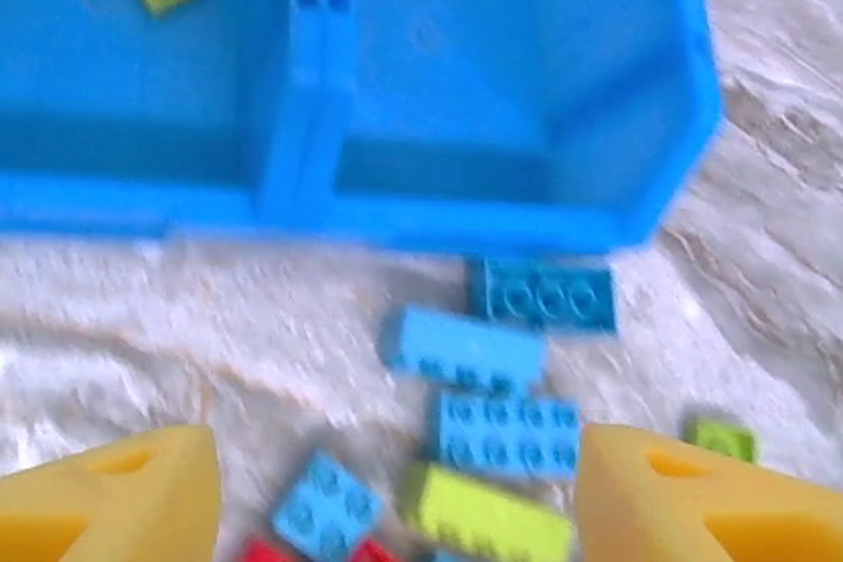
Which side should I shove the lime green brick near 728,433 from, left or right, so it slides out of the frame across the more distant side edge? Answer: Right.
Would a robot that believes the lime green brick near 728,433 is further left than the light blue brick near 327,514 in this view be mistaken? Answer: Yes.
